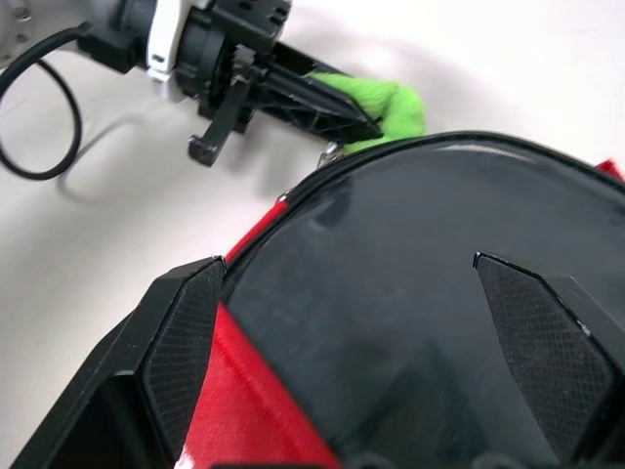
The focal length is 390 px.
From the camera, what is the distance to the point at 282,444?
0.12 meters

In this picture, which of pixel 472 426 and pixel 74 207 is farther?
pixel 74 207

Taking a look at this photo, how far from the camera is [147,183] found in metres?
0.23

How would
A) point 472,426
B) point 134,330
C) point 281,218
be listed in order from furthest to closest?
point 281,218, point 472,426, point 134,330

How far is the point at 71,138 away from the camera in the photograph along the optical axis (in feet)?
0.83

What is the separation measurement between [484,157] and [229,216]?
131 mm

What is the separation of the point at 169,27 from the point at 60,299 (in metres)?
0.14

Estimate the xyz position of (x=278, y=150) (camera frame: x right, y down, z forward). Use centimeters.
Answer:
(-1.7, -5.0, 22.8)

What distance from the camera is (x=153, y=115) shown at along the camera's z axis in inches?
10.24

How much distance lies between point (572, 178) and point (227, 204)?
0.17 meters

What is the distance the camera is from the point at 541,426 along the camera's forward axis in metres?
0.08

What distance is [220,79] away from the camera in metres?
0.19

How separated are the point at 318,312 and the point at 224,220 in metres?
0.08

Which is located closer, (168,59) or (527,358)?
(527,358)

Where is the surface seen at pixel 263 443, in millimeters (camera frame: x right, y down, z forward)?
(-14, 65, 119)

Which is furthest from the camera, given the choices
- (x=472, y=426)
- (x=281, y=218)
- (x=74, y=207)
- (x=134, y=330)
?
(x=74, y=207)

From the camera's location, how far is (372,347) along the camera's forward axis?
14.2cm

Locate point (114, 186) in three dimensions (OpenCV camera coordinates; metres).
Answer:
(-0.115, -0.029, 0.227)

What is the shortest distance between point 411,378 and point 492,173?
10.4cm

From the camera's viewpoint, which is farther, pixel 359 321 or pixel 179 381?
pixel 359 321

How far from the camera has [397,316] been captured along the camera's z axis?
14.8cm

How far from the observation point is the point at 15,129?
26.3 centimetres
